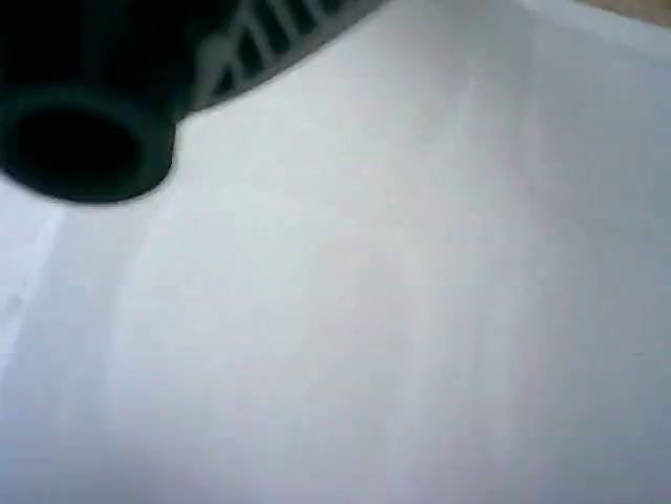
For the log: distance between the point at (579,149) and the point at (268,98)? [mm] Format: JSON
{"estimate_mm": 123}
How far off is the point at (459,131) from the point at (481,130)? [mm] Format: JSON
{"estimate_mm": 8}
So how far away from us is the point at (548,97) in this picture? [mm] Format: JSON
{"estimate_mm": 181}
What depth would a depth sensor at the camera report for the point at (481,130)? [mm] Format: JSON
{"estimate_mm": 187}
